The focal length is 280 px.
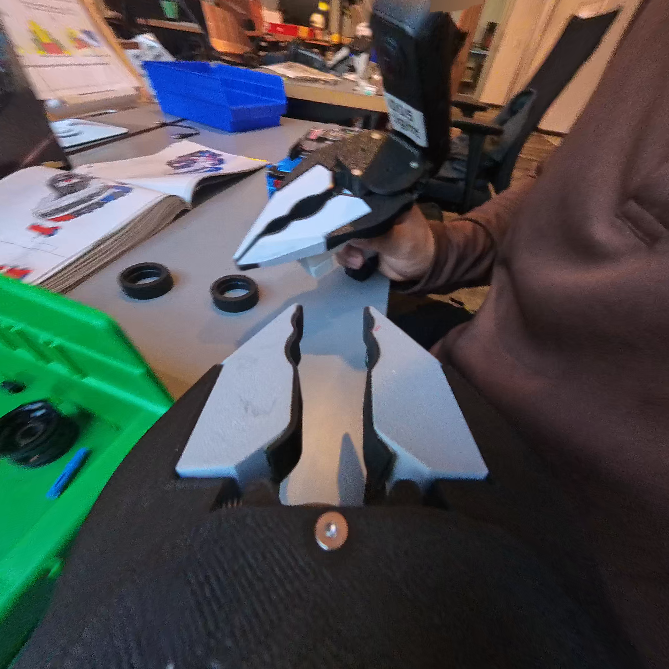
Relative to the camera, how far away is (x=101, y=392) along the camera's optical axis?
14.3cm

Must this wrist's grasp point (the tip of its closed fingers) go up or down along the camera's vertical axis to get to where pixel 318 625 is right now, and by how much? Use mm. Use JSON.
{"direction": "down", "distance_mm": 56}

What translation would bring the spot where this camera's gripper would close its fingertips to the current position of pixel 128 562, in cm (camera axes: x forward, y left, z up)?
(-10.3, 3.6, -5.5)

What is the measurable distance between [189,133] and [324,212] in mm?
682

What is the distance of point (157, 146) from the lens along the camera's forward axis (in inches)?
22.55

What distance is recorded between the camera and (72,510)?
10.6 centimetres

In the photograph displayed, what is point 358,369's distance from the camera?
229 millimetres

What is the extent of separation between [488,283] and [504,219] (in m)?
0.078

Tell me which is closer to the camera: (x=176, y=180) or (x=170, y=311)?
(x=170, y=311)

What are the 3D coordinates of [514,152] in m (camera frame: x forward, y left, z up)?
(1.097, -0.704, 0.713)

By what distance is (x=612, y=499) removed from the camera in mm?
128

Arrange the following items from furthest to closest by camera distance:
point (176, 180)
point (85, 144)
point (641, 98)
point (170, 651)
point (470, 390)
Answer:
1. point (85, 144)
2. point (176, 180)
3. point (641, 98)
4. point (470, 390)
5. point (170, 651)

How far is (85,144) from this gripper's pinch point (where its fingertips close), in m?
0.704

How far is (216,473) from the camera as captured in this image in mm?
63

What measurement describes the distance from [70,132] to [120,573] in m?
0.828

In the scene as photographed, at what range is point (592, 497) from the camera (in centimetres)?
13.5

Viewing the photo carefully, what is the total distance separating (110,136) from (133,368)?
0.733m

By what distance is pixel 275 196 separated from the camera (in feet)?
0.698

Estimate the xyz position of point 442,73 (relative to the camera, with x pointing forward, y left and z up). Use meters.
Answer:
(0.164, -0.063, 0.153)

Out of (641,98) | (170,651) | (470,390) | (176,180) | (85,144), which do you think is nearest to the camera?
(170,651)

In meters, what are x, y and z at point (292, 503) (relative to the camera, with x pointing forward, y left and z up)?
(0.160, 0.024, -0.096)

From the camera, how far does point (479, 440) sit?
0.070 metres

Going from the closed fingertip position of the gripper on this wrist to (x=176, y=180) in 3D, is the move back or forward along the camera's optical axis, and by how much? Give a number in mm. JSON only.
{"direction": "forward", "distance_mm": 241}

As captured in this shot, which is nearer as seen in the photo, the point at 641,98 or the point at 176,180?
the point at 641,98

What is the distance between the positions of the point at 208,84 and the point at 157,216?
524mm

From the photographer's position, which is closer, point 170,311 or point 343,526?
point 343,526

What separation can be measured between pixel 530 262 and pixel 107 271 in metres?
0.379
